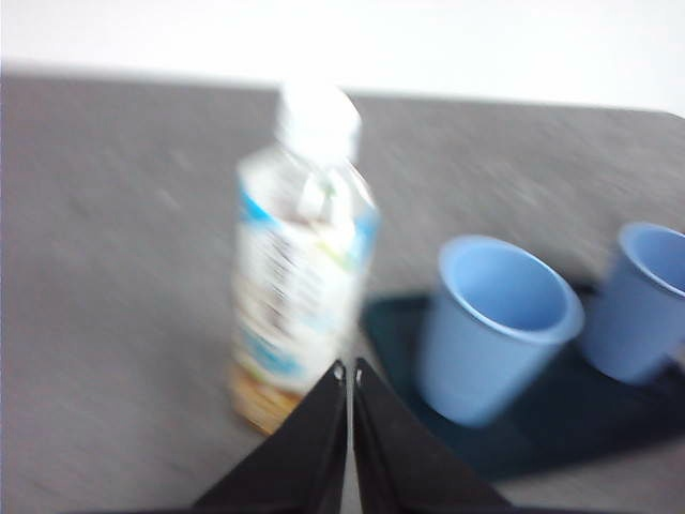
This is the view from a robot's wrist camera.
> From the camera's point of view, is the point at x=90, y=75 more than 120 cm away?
No
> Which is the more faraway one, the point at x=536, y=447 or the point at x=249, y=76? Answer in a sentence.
Checking the point at x=536, y=447 against the point at x=249, y=76, the farther from the camera turns out to be the point at x=249, y=76.
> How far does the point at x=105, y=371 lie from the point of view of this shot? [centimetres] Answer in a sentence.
The estimated depth of the point at x=105, y=371 from the camera is 32.4 cm.
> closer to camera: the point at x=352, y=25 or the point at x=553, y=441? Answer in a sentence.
From the camera's viewpoint, the closer of the point at x=352, y=25 and the point at x=553, y=441 is the point at x=553, y=441.
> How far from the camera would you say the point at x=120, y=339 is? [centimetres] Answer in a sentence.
From the lens, the point at x=120, y=339 is about 34.4 cm away.
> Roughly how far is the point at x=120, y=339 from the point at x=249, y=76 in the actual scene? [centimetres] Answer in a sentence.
The segment joining the point at x=120, y=339 and the point at x=249, y=76 has a length of 44.6 cm.
